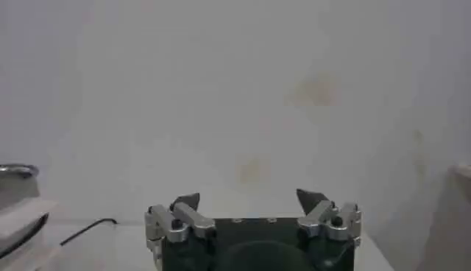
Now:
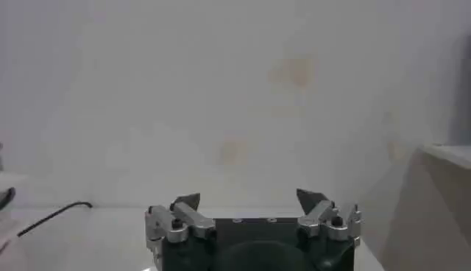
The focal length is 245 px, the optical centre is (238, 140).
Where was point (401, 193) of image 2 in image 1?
[433, 216]
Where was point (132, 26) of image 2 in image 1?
[156, 52]
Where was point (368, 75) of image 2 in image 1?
[393, 94]
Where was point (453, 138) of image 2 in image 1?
out of view
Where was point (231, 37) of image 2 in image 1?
[251, 60]
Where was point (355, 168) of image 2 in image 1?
[381, 189]
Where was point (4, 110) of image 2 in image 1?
[42, 131]
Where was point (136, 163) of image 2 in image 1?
[159, 181]
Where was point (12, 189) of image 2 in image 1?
[46, 215]
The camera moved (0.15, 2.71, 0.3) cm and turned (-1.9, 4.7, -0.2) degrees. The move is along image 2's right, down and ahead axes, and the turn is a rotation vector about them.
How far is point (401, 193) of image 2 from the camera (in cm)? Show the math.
Same point in image 1: (433, 216)
Lens distortion: small
With the camera's turn undone = (433, 216) rotated by (1.9, -4.7, 0.2) degrees = (400, 204)
Disparity in y = 204 - 193 = 11 px
Pixels from centre = 204 - 140 = 64 px
Depth = (focal length · move down - pixels from centre · move ahead) / disparity = (245 · 2.71 - 64 · 0.3) / 11 = (663.95 - 19.2) / 11 = 644.75 / 11 = 58.6 cm
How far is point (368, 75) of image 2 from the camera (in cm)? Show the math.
Same point in image 1: (393, 94)
Lens distortion: small
With the camera's turn undone = (393, 94) rotated by (1.9, -4.7, 0.2) degrees = (367, 88)
Disparity in y = 88 - 75 = 13 px
Pixels from centre = 88 - 140 = -52 px
Depth = (focal length · move down - pixels from centre · move ahead) / disparity = (245 · 2.71 - (-52) · 0.3) / 13 = (663.95 - (-15.6)) / 13 = 679.55 / 13 = 52.3 cm
